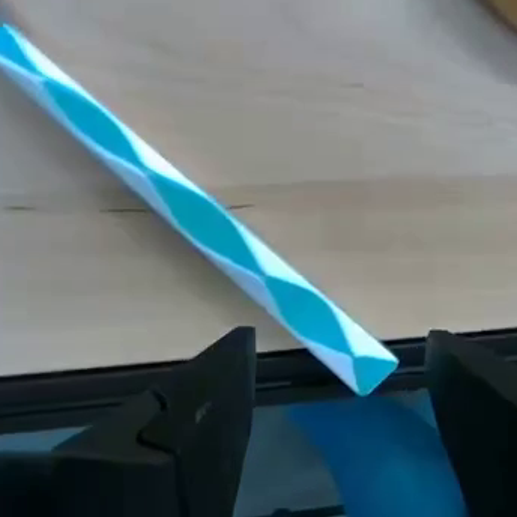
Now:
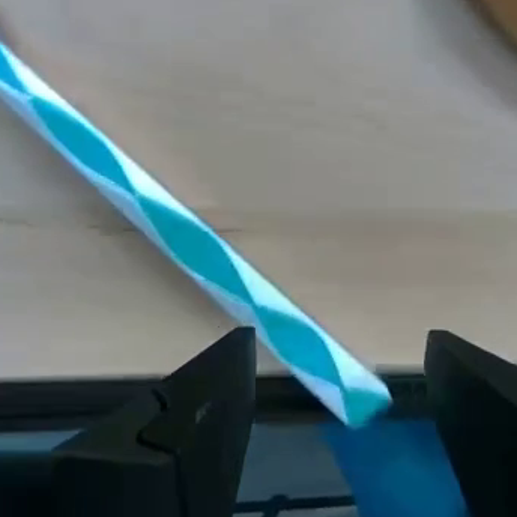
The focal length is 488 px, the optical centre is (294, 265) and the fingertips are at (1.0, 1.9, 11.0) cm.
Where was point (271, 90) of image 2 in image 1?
[272, 68]
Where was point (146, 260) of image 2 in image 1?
[158, 243]
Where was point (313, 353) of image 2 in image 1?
[325, 323]
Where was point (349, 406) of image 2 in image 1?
[358, 374]
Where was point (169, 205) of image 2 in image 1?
[180, 182]
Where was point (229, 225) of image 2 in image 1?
[240, 201]
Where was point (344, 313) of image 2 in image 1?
[349, 282]
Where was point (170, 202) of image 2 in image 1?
[181, 179]
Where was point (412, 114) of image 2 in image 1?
[407, 86]
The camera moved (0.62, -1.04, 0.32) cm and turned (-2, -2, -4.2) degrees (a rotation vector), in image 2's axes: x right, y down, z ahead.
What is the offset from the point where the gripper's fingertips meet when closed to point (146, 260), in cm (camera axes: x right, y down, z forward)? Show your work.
In image 1: (158, 243)
Lens distortion: small
Corrected for the turn = (158, 243) rotated by (2, 2, 4.2) degrees = (178, 217)
Shift in y = 217 - 260 = -43 px
Pixels from centre = 217 - 265 = -48 px
Depth = (focal length × move down - pixels from centre × move ahead) / shift = (488 × (-1.04) - (-48) × 0.32) / (-43) = (-507.52 - (-15.36)) / (-43) = -492.16 / (-43) = 11.4 cm
Right of the camera = (x - centre x) × depth / focal length = (146 - 294) × 11.4 / 488 = -3.5 cm
Down from the camera = (y - centre y) × depth / focal length = (260 - 265) × 11.4 / 488 = -0.1 cm
Offset = (right, down, depth) - fingertips = (-3.5, -0.1, 11.4) - (1.0, 1.9, 11.0) = (-4.5, -2.0, 0.4) cm
If I closed now, would that point be between the fingertips? maybe
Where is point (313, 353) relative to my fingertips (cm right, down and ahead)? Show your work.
In image 1: (325, 323)
Lens distortion: small
Corrected for the turn = (325, 323) rotated by (2, 2, 4.2) degrees = (338, 309)
Shift in y = 309 - 353 = -44 px
Pixels from centre = 309 - 265 = 44 px
Depth = (focal length × move down - pixels from centre × move ahead) / shift = (488 × (-1.04) - 44 × 0.32) / (-44) = (-507.52 - 14.08) / (-44) = -521.6 / (-44) = 11.9 cm
Right of the camera = (x - centre x) × depth / focal length = (313 - 294) × 11.9 / 488 = 0.5 cm
Down from the camera = (y - centre y) × depth / focal length = (353 - 265) × 11.9 / 488 = 2.1 cm
Offset = (right, down, depth) - fingertips = (0.5, 2.1, 11.9) - (1.0, 1.9, 11.0) = (-0.5, 0.2, 0.9) cm
If I closed now, would that point be between the fingertips? maybe
